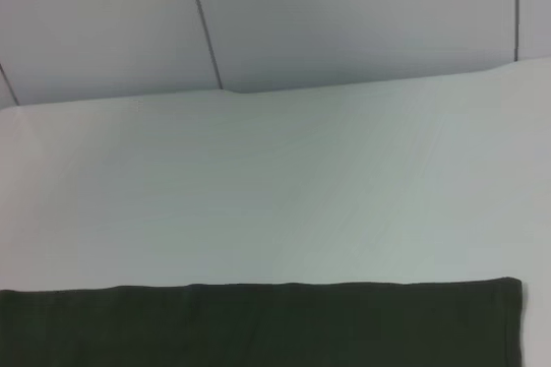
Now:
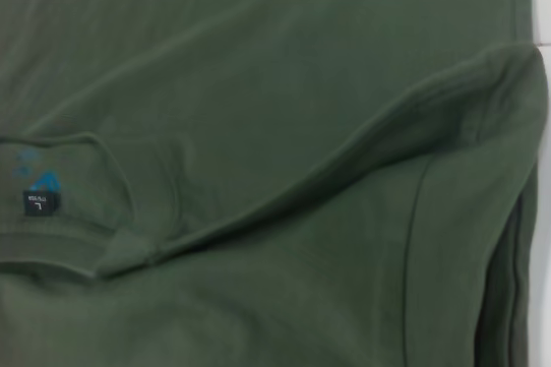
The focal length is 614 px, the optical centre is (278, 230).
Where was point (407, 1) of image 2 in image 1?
out of view
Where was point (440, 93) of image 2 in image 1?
out of view
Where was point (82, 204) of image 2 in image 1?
out of view
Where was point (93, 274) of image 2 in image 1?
out of view
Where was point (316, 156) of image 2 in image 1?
out of view
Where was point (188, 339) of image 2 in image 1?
out of view
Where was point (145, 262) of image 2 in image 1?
out of view
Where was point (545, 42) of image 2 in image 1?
out of view
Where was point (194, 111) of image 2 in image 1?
out of view
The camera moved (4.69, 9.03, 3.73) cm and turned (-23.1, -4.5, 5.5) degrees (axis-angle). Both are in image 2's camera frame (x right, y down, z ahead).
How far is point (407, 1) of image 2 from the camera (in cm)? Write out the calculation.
In image 1: out of view, so can't triangulate
Depth: about 33.7 cm
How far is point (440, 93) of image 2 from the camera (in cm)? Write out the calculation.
In image 1: out of view, so can't triangulate
Depth: about 26.2 cm
